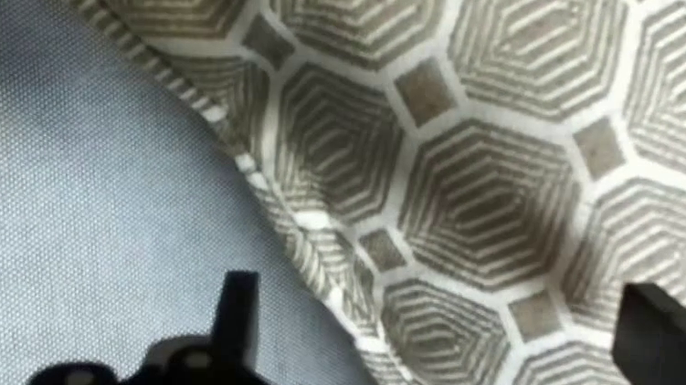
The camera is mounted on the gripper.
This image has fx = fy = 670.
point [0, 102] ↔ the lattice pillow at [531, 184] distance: 16.3 centimeters.
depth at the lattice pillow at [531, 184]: 17.6 centimeters.
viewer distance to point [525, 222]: 17.8 centimeters.
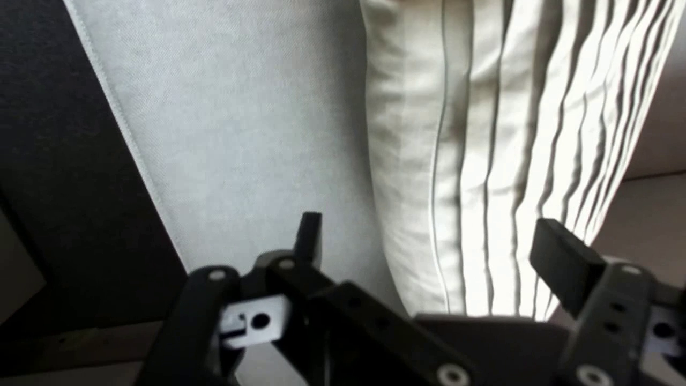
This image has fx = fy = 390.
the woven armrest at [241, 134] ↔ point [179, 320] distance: 25.0 centimeters.
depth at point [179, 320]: 9.0 centimeters.
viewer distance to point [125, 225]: 103.9 centimeters.
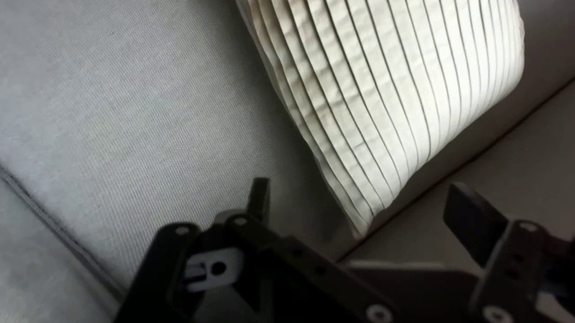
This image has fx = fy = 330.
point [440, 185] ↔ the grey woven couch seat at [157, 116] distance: 34.7 centimeters.
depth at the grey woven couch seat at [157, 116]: 33.2 centimeters.
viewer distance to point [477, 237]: 13.2 centimeters.
